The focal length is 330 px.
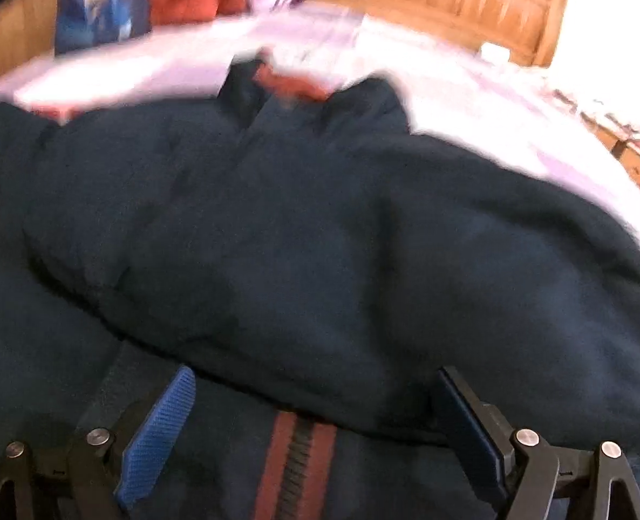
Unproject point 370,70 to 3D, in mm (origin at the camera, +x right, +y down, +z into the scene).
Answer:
(98, -371, 564)

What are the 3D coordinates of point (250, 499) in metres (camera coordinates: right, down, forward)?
(-0.025, 0.087, 0.096)

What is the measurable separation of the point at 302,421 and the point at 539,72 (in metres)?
1.951

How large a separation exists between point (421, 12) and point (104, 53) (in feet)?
4.738

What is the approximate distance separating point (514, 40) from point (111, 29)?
1775mm

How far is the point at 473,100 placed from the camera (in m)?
0.582

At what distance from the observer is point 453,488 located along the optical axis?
0.337 feet

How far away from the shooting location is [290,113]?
28.1cm

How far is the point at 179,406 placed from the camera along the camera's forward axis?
0.305 feet

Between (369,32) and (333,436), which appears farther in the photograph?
(369,32)

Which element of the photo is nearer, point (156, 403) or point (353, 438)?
point (156, 403)

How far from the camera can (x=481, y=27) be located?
1.234 metres

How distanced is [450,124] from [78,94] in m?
0.574

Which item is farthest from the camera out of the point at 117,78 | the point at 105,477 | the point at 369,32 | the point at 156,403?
the point at 369,32

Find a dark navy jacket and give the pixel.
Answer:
(325,247)

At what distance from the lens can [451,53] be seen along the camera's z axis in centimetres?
104.7

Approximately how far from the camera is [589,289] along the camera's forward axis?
0.152 metres

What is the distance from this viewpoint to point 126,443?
0.063m
